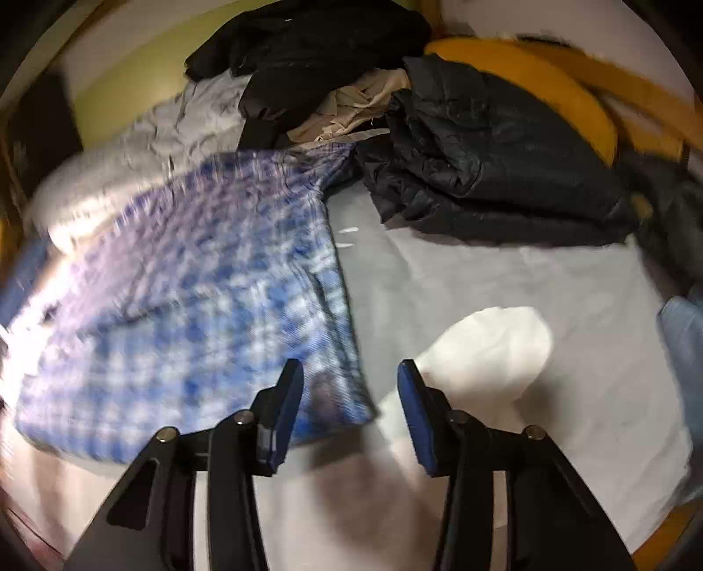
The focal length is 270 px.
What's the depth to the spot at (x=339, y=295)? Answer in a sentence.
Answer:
The camera is 19.4 centimeters from the spot at (x=339, y=295).
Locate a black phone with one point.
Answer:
I don't see the black phone anywhere in the frame.
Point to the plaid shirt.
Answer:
(x=184, y=281)
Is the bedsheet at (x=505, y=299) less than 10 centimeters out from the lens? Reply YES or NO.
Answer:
NO.
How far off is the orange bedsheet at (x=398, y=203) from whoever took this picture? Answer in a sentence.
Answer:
I don't see an orange bedsheet.
